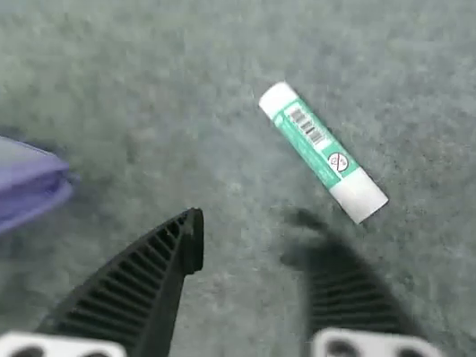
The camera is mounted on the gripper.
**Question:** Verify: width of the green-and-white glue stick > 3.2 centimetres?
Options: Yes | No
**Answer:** No

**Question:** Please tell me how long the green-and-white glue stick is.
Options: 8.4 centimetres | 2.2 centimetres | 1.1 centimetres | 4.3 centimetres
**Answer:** 8.4 centimetres

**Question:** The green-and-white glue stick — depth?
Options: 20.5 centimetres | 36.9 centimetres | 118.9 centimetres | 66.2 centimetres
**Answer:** 20.5 centimetres

